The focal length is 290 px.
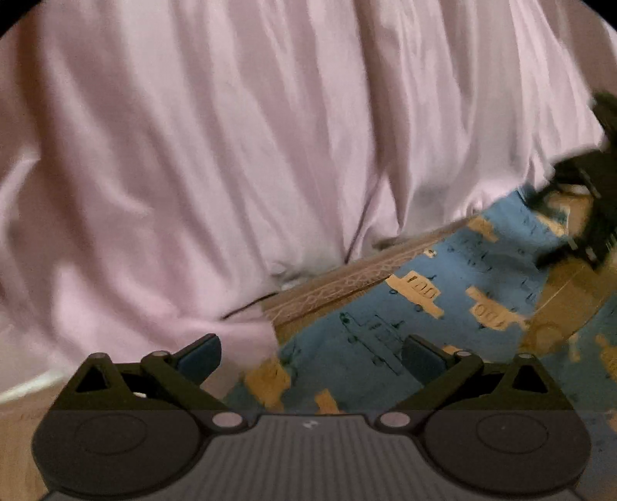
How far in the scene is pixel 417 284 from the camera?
1.028 ft

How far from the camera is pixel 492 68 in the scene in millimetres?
302

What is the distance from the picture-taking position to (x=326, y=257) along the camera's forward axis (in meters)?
0.373

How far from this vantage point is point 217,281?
31.7 centimetres

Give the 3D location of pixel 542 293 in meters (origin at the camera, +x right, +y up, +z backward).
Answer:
(0.264, -0.037, -0.247)

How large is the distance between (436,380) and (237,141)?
28.2 cm

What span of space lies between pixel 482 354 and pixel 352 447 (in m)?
0.228

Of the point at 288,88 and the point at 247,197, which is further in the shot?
the point at 247,197

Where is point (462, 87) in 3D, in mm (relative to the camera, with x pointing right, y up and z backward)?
(205, 241, -299)

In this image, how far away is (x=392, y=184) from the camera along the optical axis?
336mm

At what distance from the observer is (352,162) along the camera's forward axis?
0.317 metres

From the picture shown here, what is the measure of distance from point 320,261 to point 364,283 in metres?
0.069

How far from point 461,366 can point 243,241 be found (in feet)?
0.920

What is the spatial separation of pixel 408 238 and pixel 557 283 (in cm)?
22.2

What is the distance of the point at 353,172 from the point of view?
1.064 feet

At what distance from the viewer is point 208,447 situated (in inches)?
1.78

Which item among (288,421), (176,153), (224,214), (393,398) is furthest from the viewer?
(224,214)

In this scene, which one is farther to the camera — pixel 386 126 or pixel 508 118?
pixel 508 118

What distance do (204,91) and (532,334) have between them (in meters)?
0.408

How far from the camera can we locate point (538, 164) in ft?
1.359

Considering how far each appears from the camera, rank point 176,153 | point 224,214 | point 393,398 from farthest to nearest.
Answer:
point 224,214 → point 176,153 → point 393,398

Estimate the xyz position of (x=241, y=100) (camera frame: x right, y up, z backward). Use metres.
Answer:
(-0.074, 0.165, -0.252)

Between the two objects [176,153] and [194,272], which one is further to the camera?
[194,272]
